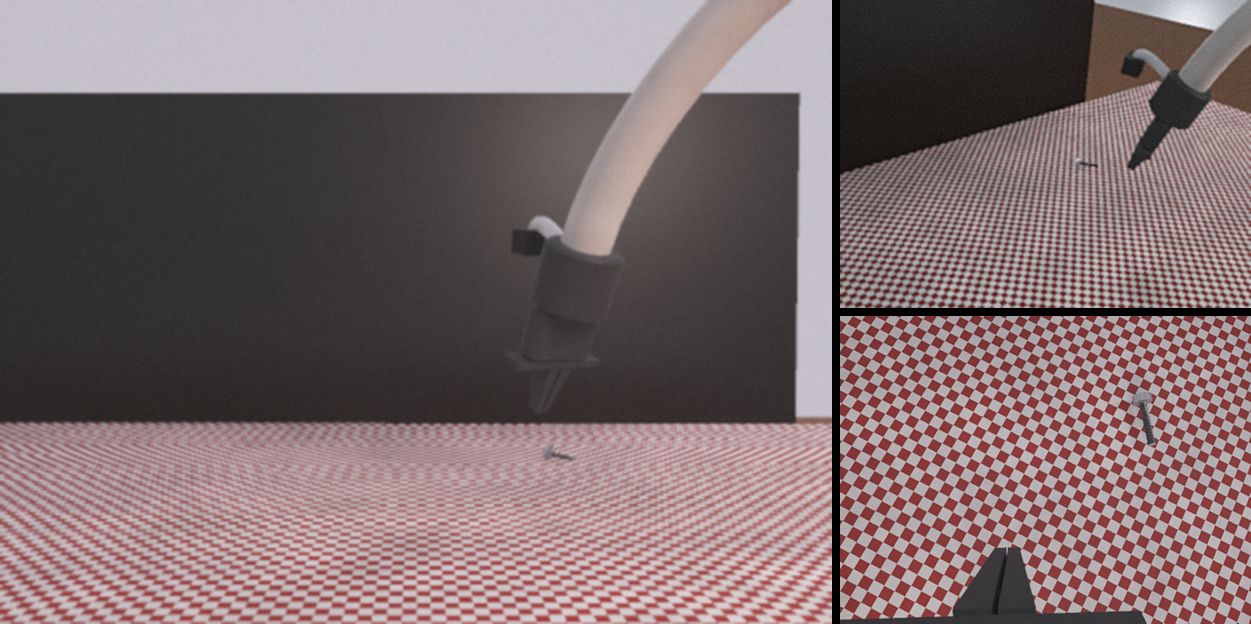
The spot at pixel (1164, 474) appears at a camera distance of 0.221 m.
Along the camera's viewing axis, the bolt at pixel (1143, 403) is 0.220 m out.
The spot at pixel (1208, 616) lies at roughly 0.207 m from the camera.
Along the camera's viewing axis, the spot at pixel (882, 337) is 0.226 m out.
